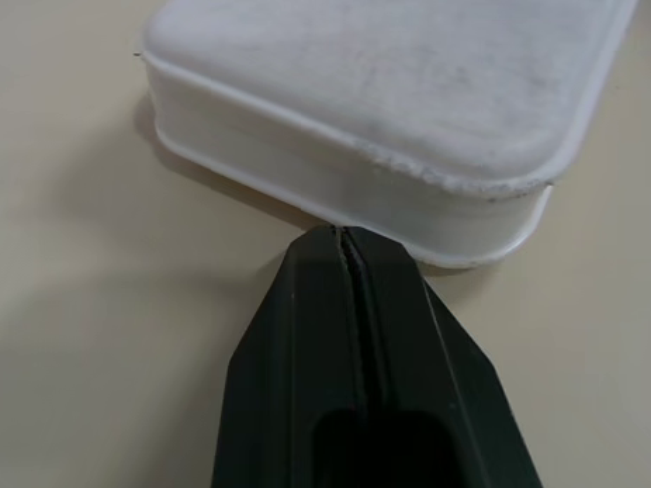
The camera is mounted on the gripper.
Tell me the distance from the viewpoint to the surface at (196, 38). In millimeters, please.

94

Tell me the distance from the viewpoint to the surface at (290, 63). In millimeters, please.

91

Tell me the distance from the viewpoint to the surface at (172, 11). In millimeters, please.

99

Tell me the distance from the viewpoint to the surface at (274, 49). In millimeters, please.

93

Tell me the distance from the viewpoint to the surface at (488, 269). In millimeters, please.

110

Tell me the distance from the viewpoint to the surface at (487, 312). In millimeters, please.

105

